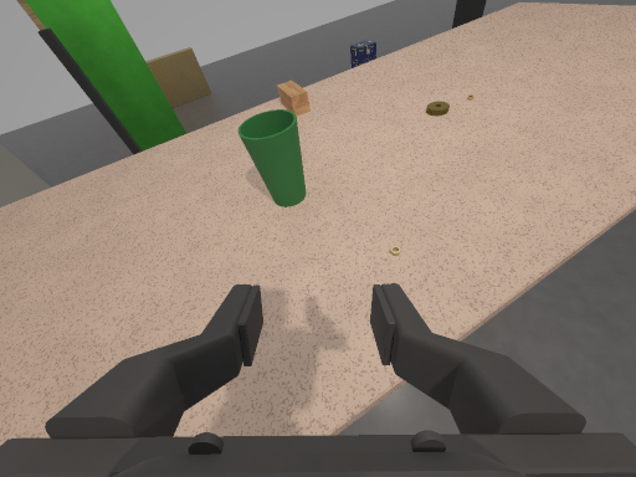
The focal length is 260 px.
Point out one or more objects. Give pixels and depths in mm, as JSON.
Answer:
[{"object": "gear", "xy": [437, 108], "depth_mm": 457}, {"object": "cup", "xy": [276, 154], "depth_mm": 296}, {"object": "block", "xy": [293, 97], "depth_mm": 526}]

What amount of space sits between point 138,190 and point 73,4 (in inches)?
77.82

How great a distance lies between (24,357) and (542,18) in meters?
1.247

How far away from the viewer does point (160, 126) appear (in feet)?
6.795

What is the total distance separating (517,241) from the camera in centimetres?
27.1

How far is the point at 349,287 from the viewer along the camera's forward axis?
0.268 m

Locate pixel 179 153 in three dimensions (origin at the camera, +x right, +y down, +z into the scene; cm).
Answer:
(-28.5, -17.5, 53.2)

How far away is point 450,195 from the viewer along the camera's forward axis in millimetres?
329

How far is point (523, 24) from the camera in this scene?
0.693m

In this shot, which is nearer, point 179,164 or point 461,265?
point 461,265

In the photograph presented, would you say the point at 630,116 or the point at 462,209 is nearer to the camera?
the point at 462,209

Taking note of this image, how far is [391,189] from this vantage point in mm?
355

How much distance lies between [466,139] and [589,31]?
53.7 centimetres

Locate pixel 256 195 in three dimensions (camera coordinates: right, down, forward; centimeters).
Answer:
(-9.4, -6.6, 39.7)

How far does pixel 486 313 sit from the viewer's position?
22.9 centimetres

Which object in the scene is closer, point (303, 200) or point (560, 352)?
point (303, 200)

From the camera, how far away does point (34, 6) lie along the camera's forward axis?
1.442 meters

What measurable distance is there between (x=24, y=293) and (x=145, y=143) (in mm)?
2187
